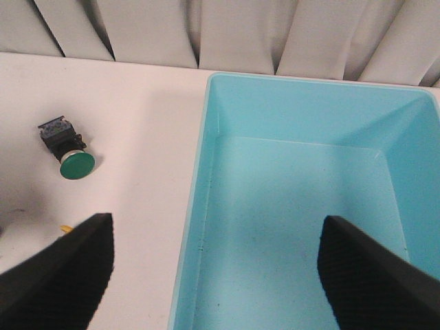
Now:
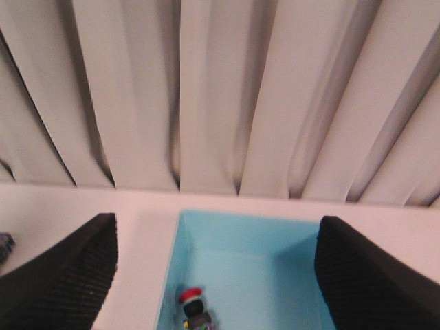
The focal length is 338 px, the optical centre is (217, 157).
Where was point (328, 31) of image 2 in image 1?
out of view
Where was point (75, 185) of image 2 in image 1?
[63, 55]
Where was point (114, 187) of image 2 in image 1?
[113, 60]
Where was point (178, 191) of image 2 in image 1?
[197, 66]
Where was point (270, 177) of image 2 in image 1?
[326, 43]
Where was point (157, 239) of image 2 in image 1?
[170, 123]
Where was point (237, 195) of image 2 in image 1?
[274, 75]
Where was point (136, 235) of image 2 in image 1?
[143, 117]
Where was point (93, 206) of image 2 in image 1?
[87, 81]
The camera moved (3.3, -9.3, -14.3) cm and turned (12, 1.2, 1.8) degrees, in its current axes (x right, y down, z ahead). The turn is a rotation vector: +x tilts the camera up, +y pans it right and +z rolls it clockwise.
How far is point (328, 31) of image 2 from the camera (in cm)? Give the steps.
In image 1: out of view, so can't triangulate
Depth ≈ 39.7 cm
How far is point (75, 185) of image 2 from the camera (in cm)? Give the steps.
In image 1: (63, 55)
Lens distortion: small
With the camera's turn undone = (63, 55) rotated by (-12, -1.2, -1.8) degrees = (58, 133)
Shift in y = 133 − 185 = -52 px
Pixels from centre = 133 − 157 = -24 px
Depth = (focal length × move down − pixels from centre × move ahead) / shift = (338 × (-9.3) − (-24) × (-14.3)) / (-52) = (-3143.4 − 343.2) / (-52) = -3486.6 / (-52) = 67.0 cm
